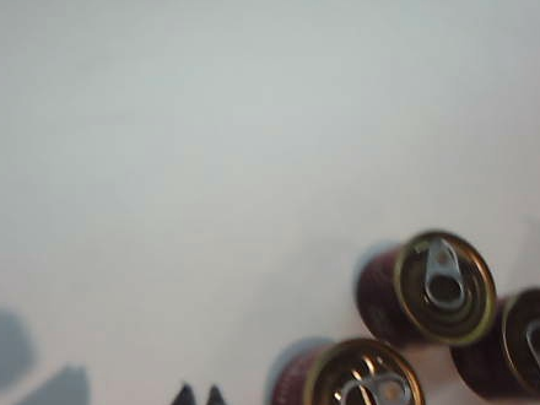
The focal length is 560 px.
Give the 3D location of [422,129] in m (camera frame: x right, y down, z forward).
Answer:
(0.094, -0.045, 0.344)

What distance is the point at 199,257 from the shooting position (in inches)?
10.26

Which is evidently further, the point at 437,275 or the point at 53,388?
the point at 437,275

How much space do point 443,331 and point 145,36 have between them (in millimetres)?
211

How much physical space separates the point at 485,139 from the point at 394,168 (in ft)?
0.256

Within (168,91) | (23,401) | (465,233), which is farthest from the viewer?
(465,233)

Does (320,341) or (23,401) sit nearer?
(23,401)

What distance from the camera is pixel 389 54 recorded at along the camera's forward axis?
14.16 inches

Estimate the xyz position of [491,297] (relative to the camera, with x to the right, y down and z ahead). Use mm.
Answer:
(103, 44, 265)

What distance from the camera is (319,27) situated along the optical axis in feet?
1.139

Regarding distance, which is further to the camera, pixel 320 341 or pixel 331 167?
pixel 331 167

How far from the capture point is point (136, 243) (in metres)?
0.252

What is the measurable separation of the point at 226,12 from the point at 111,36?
0.236 feet

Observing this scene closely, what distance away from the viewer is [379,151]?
12.80 inches

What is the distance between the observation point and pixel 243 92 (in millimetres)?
307

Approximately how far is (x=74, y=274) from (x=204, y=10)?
17.0cm

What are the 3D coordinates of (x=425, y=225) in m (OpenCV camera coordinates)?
(0.087, 0.013, 0.316)

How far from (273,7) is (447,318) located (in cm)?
20.6

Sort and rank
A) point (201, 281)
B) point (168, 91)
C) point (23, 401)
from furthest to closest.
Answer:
point (168, 91)
point (201, 281)
point (23, 401)

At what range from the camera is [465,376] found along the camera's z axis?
285 mm

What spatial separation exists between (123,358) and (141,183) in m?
0.081

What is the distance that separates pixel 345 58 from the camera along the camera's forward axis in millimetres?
344

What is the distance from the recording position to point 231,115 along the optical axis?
298mm
